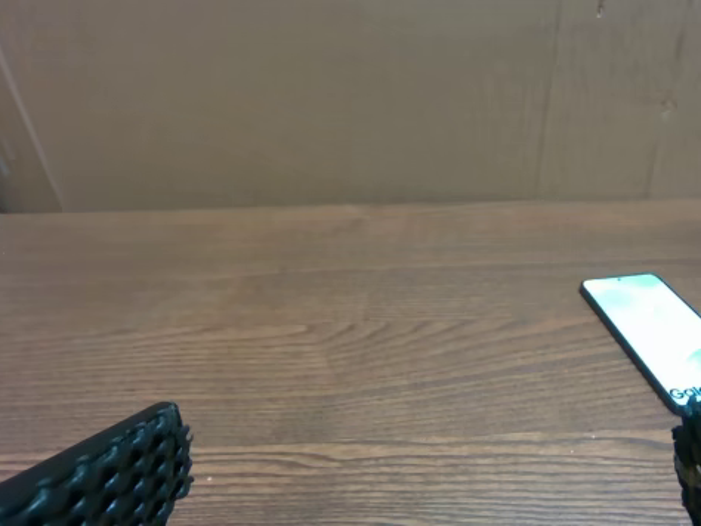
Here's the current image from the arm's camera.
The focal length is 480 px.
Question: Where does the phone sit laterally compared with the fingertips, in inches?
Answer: Right: 7.7 in.

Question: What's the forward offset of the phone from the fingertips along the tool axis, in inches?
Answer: 8.2 in.

